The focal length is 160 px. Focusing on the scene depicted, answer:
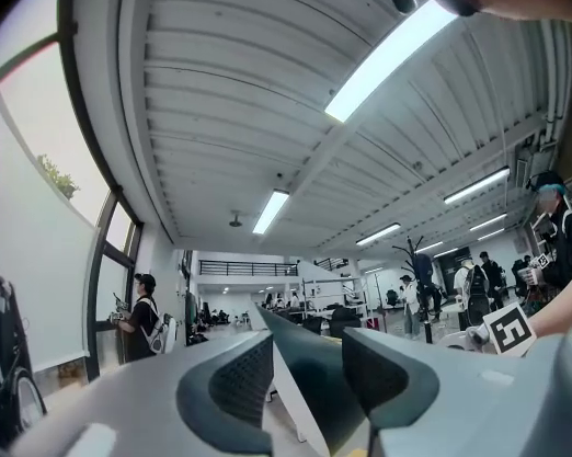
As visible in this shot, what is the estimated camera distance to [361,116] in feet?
4.178

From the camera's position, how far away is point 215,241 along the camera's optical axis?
3.748 m

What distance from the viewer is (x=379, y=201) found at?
2.761 m

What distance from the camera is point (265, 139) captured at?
1668 mm

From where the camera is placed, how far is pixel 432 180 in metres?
2.083

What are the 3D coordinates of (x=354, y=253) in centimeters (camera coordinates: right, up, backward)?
(186.6, -67.0, -422.6)

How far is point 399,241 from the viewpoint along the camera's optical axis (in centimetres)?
401.8

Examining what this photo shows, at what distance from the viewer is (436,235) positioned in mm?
3760

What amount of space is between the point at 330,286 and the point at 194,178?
12.173 ft

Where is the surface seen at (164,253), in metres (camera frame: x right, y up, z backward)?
(-2.293, -0.418, -2.783)

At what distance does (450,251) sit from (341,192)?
4.244 meters

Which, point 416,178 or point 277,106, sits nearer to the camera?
point 277,106

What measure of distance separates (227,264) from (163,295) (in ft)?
9.173

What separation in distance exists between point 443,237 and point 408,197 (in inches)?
110.19

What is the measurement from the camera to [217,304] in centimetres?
484.9

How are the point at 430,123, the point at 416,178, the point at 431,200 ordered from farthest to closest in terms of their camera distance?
1. the point at 431,200
2. the point at 416,178
3. the point at 430,123

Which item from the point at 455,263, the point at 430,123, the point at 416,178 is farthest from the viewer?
the point at 455,263

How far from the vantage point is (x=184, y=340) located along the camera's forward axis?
2226mm

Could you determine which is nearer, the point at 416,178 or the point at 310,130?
the point at 310,130

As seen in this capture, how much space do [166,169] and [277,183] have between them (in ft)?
4.813

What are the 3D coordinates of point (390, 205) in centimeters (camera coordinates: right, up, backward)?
(198.6, 48.7, -281.0)

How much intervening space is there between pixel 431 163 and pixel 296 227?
2700mm

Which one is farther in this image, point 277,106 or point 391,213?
point 391,213
